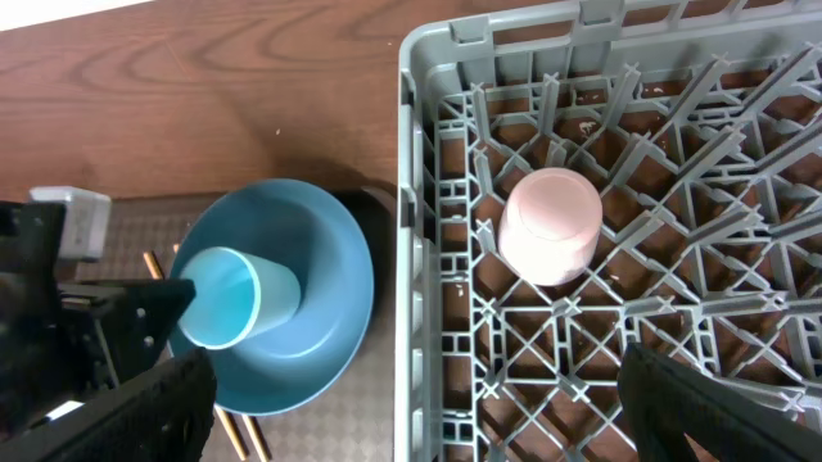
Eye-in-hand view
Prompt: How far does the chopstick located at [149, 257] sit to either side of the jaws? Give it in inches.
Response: 11 in to the left

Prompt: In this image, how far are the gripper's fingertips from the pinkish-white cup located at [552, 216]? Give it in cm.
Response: 19 cm

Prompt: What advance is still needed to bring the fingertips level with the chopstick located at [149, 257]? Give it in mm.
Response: 320 mm

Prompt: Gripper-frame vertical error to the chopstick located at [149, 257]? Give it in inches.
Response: 6 in down

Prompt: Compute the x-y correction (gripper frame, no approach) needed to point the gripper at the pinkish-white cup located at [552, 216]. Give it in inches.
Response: 3 in to the right; 1 in down

